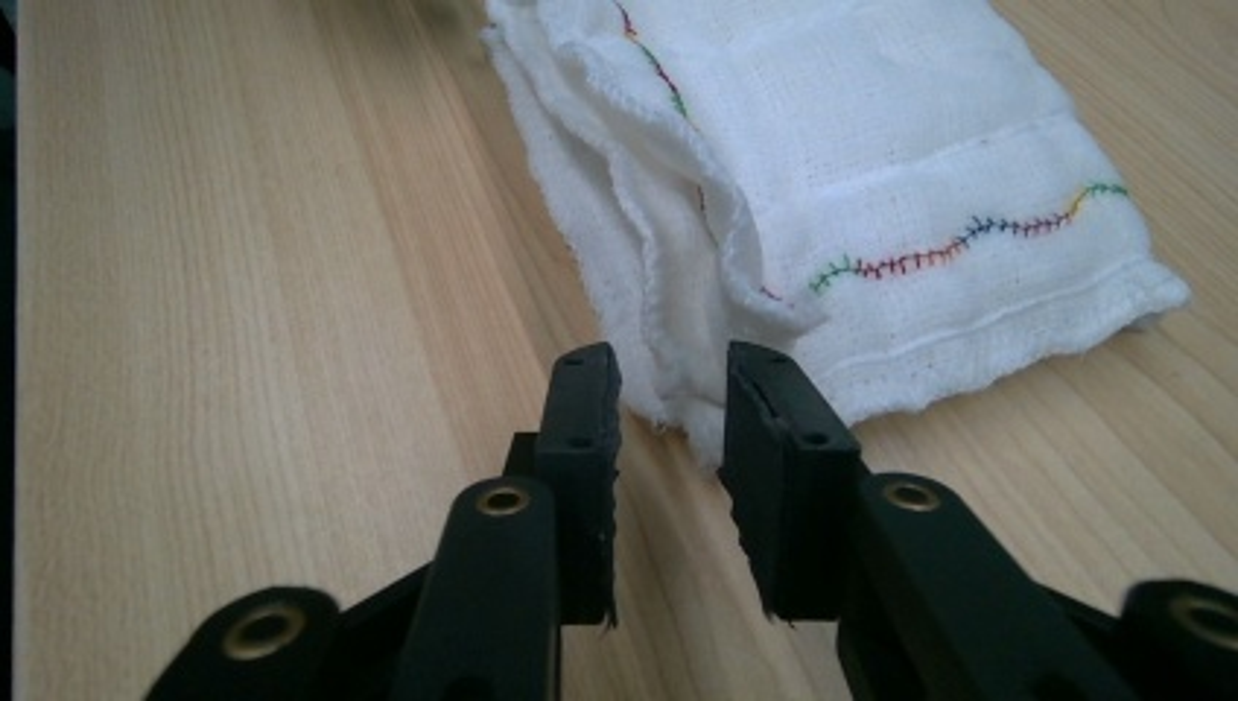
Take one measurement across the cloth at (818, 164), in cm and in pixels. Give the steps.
True span ≈ 12.3 cm
Edges: (576, 251), (1052, 81)
Span in pixels = √((1052 - 576)² + (251 - 81)²) = 505 px
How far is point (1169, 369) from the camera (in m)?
0.15
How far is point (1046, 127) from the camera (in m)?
0.15
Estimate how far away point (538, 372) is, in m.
0.14
